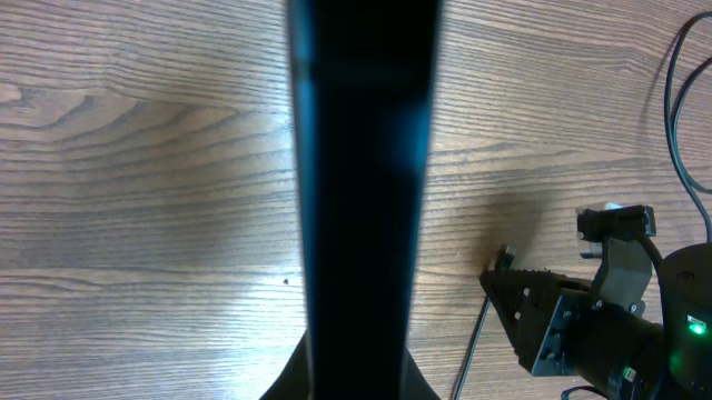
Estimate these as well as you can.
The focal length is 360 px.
[request] The surface at (110, 280) vs the surface at (457, 261), which is nearer the lens?
A. the surface at (110, 280)
B. the surface at (457, 261)
[reply] A
[request] What's the distance from my viewpoint to the surface at (247, 52)?
A. 11.8 cm
B. 25.6 cm
C. 55.9 cm
D. 5.4 cm
[reply] B
[request] From this vantage point, how far off is the surface at (27, 150)?
A. 46.2 cm
B. 32.9 cm
C. 23.4 cm
[reply] C
[request] What's the camera's distance to the surface at (544, 303)?
A. 13.6 cm
B. 45.1 cm
C. 24.8 cm
[reply] C
